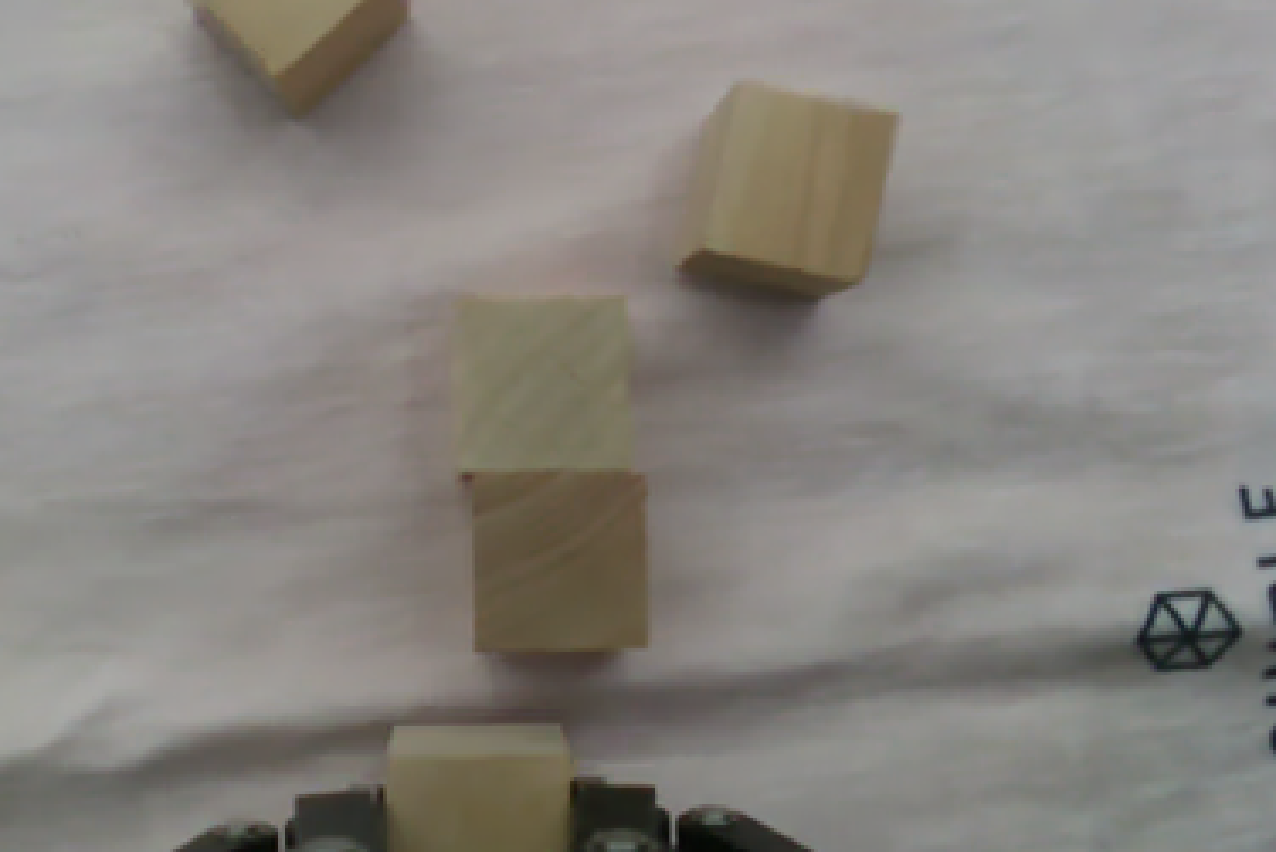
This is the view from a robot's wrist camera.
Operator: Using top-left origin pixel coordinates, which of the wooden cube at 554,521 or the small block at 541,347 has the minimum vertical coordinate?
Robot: the small block
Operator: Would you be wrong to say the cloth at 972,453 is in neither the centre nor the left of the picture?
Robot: no
